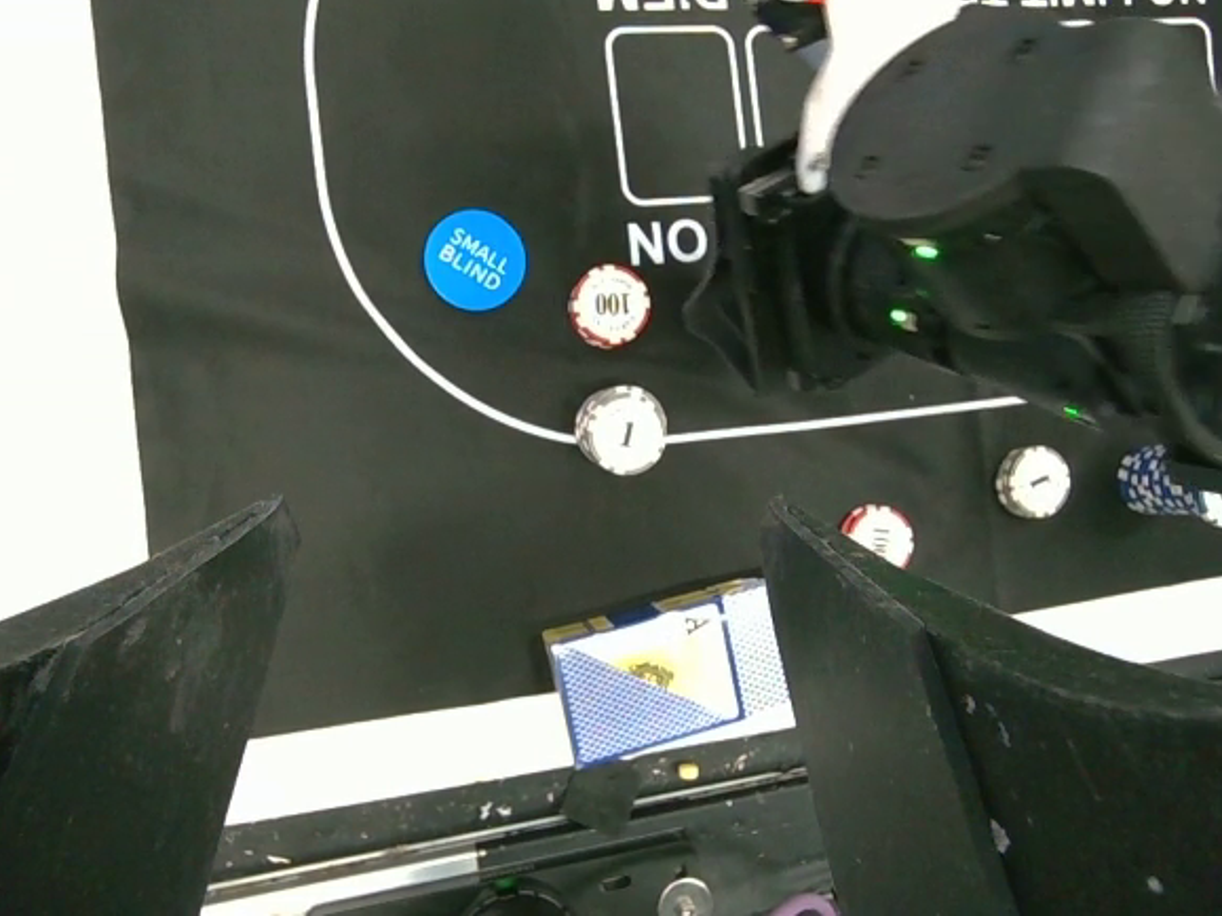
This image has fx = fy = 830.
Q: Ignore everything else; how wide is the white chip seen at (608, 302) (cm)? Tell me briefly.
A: 4.1 cm or so.
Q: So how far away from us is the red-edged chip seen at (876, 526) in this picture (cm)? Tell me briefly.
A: The red-edged chip seen at (876, 526) sits about 44.8 cm away.
